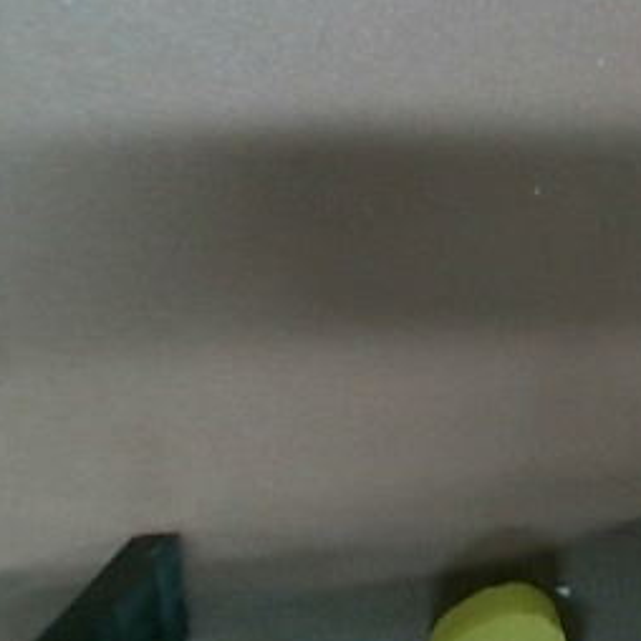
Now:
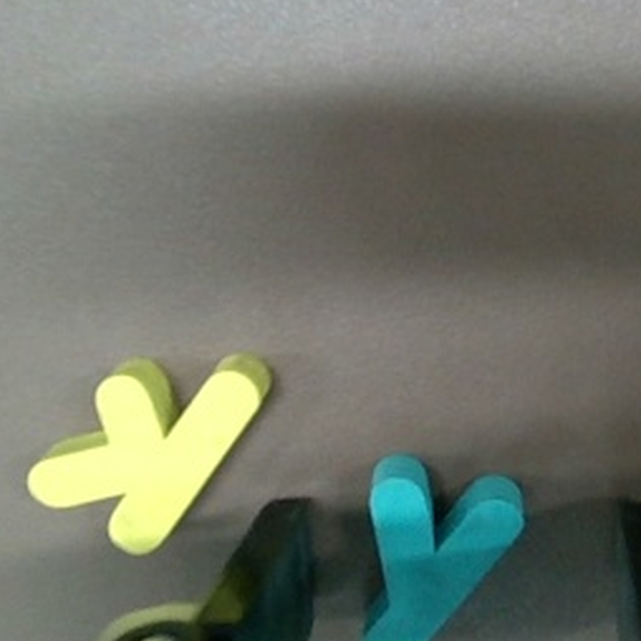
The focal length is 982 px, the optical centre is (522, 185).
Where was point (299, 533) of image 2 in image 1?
on the gripper
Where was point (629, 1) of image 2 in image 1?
out of view
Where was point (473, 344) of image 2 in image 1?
out of view
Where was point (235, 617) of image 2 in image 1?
on the gripper
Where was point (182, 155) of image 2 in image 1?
out of view
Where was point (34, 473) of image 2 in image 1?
out of view
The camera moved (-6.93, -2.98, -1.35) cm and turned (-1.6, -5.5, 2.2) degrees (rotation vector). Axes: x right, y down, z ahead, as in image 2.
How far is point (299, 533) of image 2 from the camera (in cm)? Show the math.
Match in image 1: it moves with the camera, so can't triangulate
Depth ≈ 15.1 cm
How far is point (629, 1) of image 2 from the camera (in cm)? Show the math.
Match in image 1: out of view, so can't triangulate
Depth ≈ 14.2 cm
